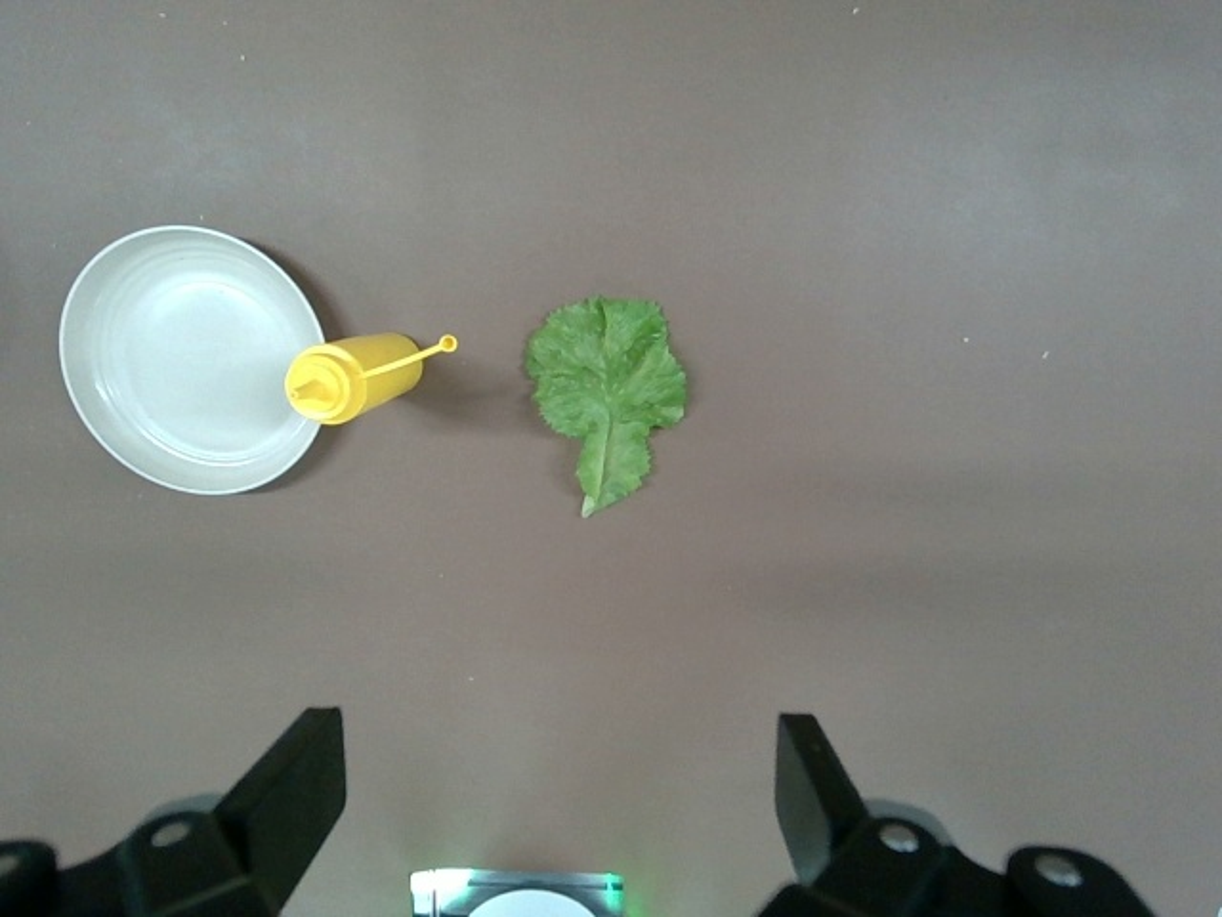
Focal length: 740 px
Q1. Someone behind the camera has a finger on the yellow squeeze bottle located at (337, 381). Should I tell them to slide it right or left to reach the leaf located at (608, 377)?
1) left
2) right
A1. 2) right

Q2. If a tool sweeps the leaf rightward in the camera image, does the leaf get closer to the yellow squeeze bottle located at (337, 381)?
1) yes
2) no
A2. 2) no

